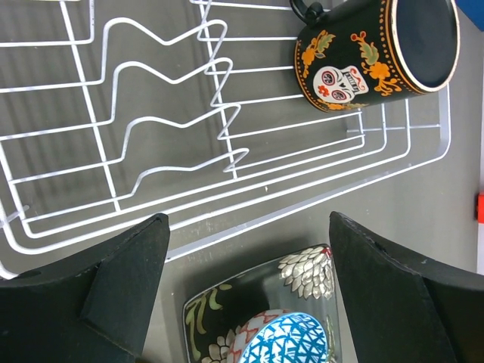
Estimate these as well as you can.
Q: After a horizontal flip (left swapped with right), which half of the image would the part of the rack seen at (19,218) be in, right or left?
A: right
Q: After a vertical flip of this frame, where would the dark patterned mug appear: left or right?
A: right
Q: Facing the same way as the lens, would the dark patterned mug be off to your left or right?
A: right
Q: Does the part of the rack seen at (19,218) fall inside the right half of the frame?
A: no
